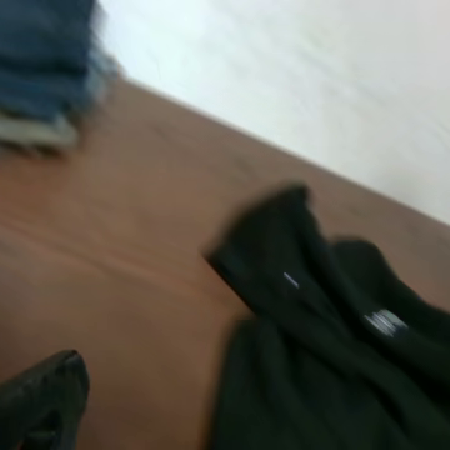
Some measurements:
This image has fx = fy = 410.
**Question:** How far does the arm still need to advance before the fingertips are even with the black shirt at <341, 338>?
A: 40.3 centimetres B: 19.8 centimetres C: 167.2 centimetres D: 82.1 centimetres
**Answer:** B: 19.8 centimetres

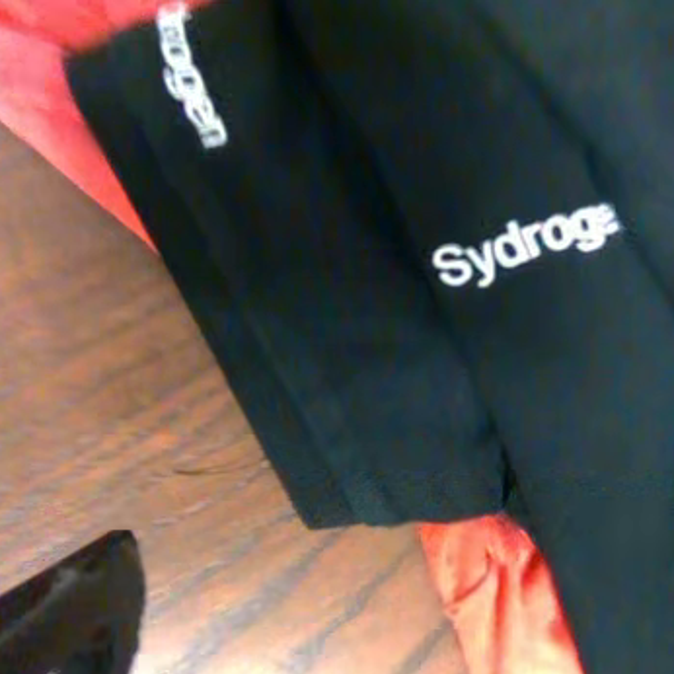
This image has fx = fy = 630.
**Question:** How far does the arm still need to advance before the fingertips are even with the coral-red T-shirt at <482, 569>?
A: 3.3 centimetres B: 7.1 centimetres
**Answer:** B: 7.1 centimetres

